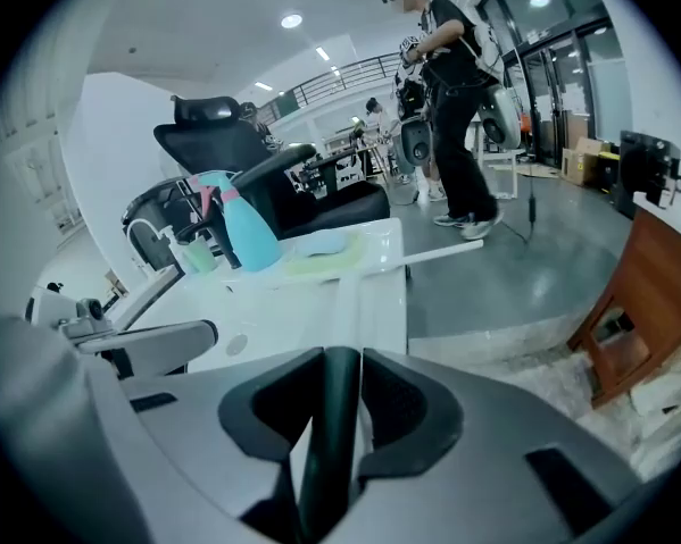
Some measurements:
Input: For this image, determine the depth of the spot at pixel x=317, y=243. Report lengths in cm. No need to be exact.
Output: 26
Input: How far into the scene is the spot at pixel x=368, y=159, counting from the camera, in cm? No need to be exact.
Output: 314
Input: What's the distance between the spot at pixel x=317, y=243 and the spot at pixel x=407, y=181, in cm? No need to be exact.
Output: 309
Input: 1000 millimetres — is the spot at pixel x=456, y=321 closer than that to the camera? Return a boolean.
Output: true
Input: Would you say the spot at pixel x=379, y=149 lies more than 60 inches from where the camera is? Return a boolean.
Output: true
